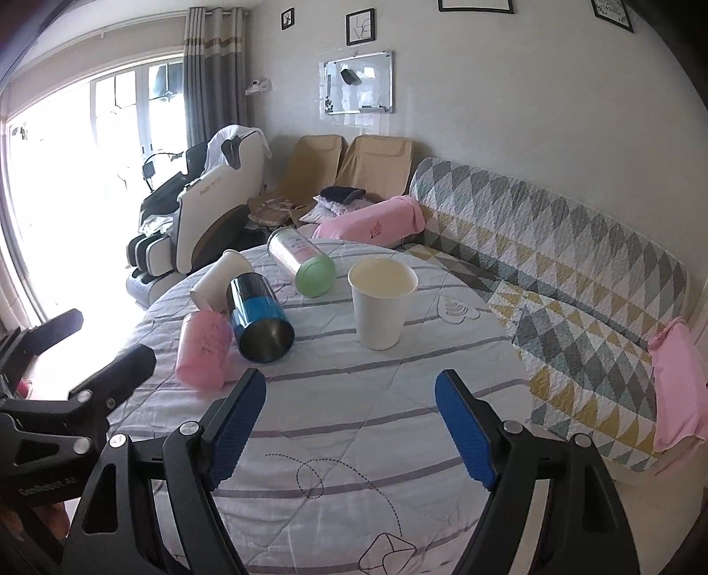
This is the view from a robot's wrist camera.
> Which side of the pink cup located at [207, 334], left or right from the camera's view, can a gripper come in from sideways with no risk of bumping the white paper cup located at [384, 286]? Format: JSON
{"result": "left"}
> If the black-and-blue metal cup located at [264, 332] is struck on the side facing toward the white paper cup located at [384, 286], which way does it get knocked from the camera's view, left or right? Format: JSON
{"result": "left"}
